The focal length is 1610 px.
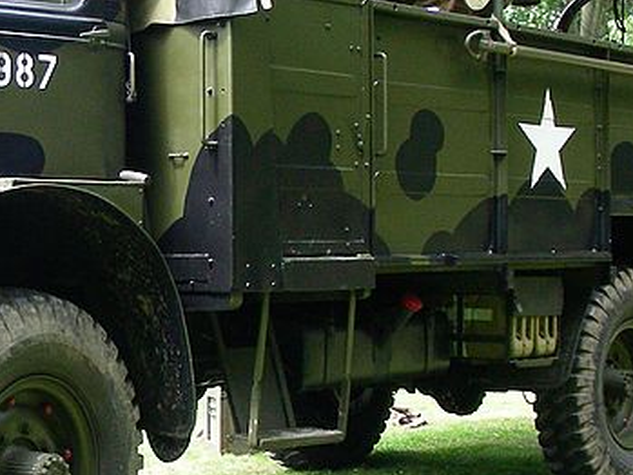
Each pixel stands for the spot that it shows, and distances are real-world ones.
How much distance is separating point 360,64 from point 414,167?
0.61 metres

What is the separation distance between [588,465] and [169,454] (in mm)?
2964

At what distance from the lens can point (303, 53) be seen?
251 inches

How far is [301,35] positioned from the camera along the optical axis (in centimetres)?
637

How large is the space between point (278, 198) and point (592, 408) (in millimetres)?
2769

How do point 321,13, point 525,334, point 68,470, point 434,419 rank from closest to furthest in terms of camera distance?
point 68,470, point 321,13, point 525,334, point 434,419

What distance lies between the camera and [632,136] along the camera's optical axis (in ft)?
28.3

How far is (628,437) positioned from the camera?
8.78 metres

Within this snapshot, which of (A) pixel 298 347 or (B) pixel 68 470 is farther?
(A) pixel 298 347

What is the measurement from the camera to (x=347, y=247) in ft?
21.7

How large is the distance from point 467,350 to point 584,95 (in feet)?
4.73

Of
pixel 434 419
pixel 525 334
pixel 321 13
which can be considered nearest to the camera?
pixel 321 13

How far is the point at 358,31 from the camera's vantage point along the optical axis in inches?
263

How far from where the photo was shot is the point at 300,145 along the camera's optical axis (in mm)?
6355

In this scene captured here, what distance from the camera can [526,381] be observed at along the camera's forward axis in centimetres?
822

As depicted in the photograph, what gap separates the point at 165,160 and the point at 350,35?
104 centimetres

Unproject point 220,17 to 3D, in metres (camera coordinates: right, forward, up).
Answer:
(-0.35, 5.90, 0.81)

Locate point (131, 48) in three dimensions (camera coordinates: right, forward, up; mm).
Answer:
(-711, 6165, 729)

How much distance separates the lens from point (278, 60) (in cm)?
626

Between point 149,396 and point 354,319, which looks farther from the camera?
point 354,319

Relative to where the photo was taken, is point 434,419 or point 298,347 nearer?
point 298,347

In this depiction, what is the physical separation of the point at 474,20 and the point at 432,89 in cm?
46

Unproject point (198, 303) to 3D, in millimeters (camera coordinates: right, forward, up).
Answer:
(-444, 6061, -249)
